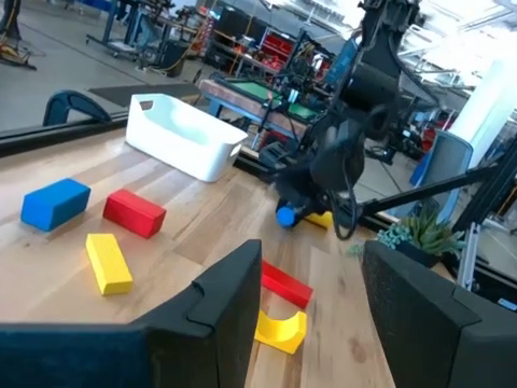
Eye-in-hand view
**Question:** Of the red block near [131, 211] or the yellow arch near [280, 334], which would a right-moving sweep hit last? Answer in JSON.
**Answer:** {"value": "the yellow arch"}

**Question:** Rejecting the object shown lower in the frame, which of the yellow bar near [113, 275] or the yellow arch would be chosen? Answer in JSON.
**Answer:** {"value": "the yellow bar"}

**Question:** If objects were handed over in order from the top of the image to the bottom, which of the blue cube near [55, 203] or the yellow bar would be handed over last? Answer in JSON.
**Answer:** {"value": "the yellow bar"}

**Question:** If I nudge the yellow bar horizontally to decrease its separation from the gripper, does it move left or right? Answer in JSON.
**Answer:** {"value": "right"}

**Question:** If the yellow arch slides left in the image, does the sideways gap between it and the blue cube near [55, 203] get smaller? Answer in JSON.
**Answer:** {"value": "yes"}

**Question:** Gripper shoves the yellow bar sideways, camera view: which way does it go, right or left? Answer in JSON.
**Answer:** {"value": "left"}

